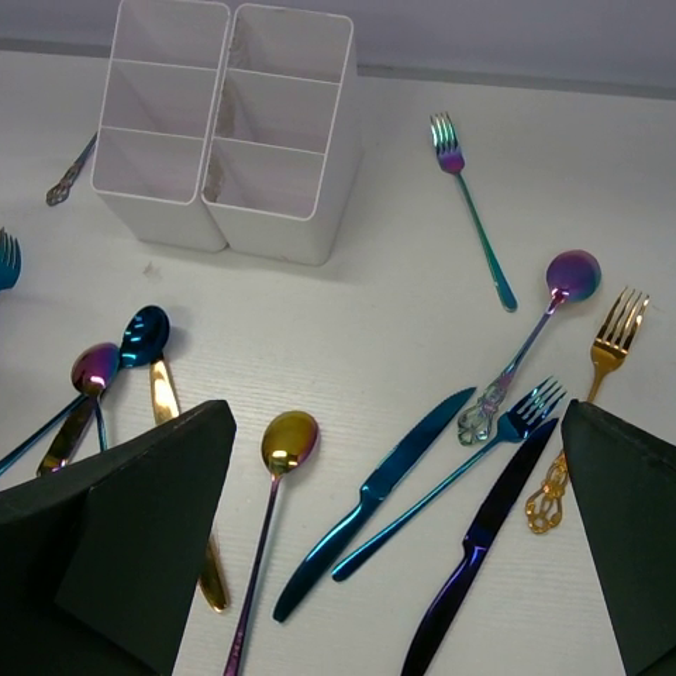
> From the camera's view, would pushing the purple spoon at <572, 273> on its right side make it slide toward the iridescent fork at <447, 147>?
yes
> In a y-up frame laid over the photo, is the y component of the offset vector from the blue knife at <418, 440> toward the iridescent fork at <447, 147> positive or negative?
positive
> Would pushing the gold fork at <610, 351> to the right, as seen from the camera, move it toward the blue knife at <418, 440>?
no
> Sweeping upward from the bottom border of the picture, would the iridescent fork at <447, 147> be reached after the purple spoon at <572, 273>?
yes
> In photo terms, if a rope tied to the iridescent fork at <447, 147> is pulled rightwards, does the iridescent fork at <447, 147> move away from the centre or toward the centre?
away from the centre
